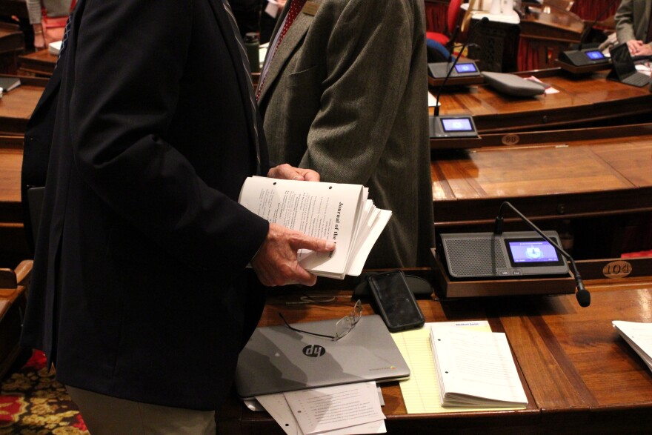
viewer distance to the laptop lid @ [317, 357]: 1.7 m
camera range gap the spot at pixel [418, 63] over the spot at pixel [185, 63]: 0.5 m
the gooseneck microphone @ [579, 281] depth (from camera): 1.7 m
